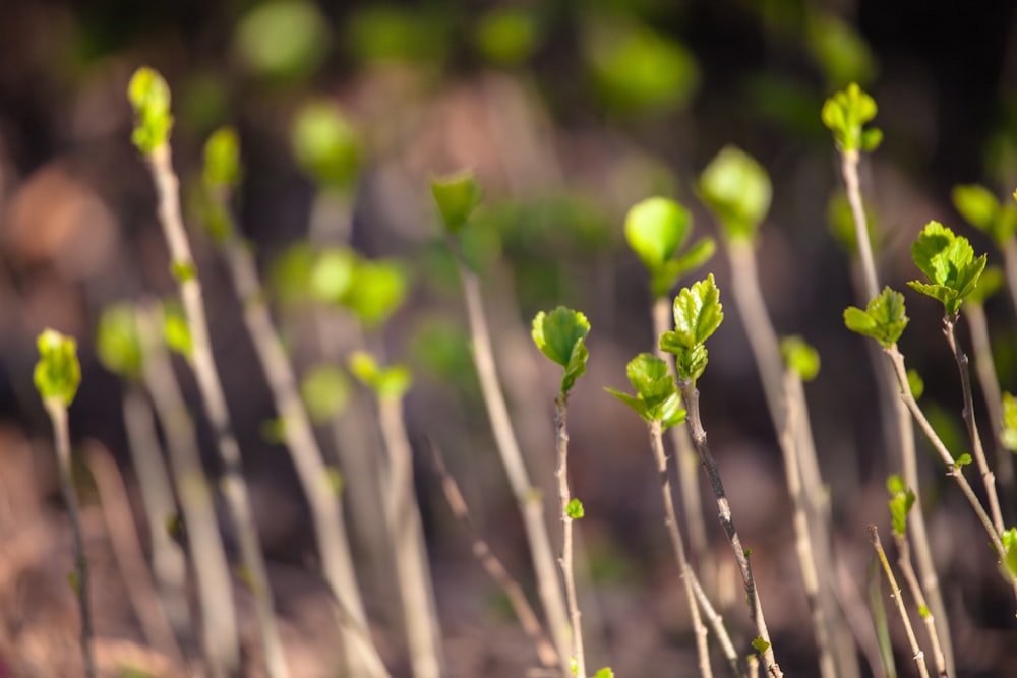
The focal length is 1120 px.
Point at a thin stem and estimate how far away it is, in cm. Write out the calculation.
Location: (495, 566)
Opposite edges: (430, 446), (554, 666)
Size in the image = sqrt((554 - 430)**2 + (666 - 446)**2) = 253 px
Actual size ~ 6.6 cm
Distance = focal length * actual size / size in the image = 1120 * 6.6 / 253 = 29.2 cm
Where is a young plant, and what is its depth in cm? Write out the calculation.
Location: (665, 270)
Opposite edges: (659, 197), (711, 578)
Size in the image = sqrt((711 - 659)**2 + (578 - 197)**2) = 385 px
Actual size ~ 9.5 cm
Distance = focal length * actual size / size in the image = 1120 * 9.5 / 385 = 27.6 cm
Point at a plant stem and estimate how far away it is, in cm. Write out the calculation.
Location: (685, 455)
Opposite edges: (659, 297), (708, 586)
Size in the image = sqrt((708 - 659)**2 + (586 - 297)**2) = 293 px
Actual size ~ 8.2 cm
Distance = focal length * actual size / size in the image = 1120 * 8.2 / 293 = 31.3 cm
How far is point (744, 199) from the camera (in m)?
0.322
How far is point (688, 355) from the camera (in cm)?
23.0
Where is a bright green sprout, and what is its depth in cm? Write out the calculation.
Location: (694, 327)
Opposite edges: (680, 379), (711, 273)
Size in the image = sqrt((711 - 680)**2 + (379 - 273)**2) = 110 px
Actual size ~ 2.3 cm
Distance = focal length * actual size / size in the image = 1120 * 2.3 / 110 = 23.4 cm
